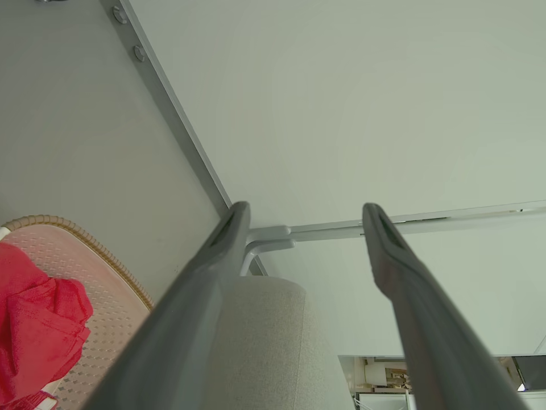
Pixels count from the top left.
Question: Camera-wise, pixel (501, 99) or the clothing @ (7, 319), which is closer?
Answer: the clothing @ (7, 319)

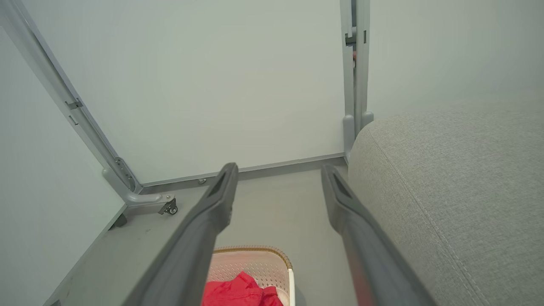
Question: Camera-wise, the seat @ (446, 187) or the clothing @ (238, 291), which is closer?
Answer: the seat

